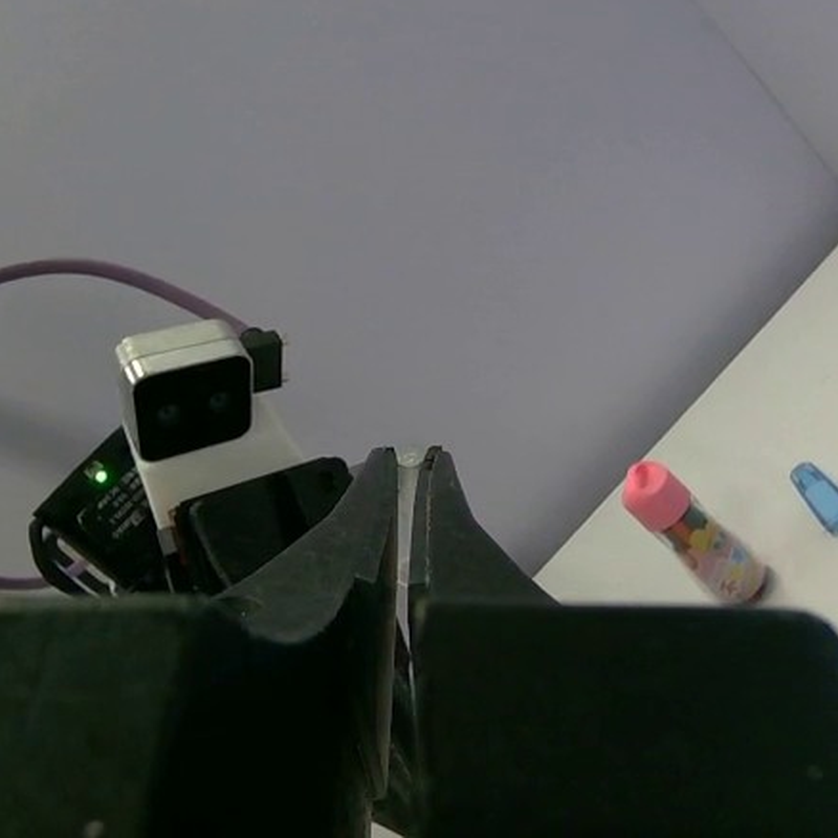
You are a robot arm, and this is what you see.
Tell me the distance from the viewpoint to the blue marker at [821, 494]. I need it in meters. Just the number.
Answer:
0.557
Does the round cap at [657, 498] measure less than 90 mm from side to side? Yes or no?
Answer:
yes
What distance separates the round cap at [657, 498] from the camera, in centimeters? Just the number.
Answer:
52.3
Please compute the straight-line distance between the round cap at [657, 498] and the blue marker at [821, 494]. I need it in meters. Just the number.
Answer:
0.137
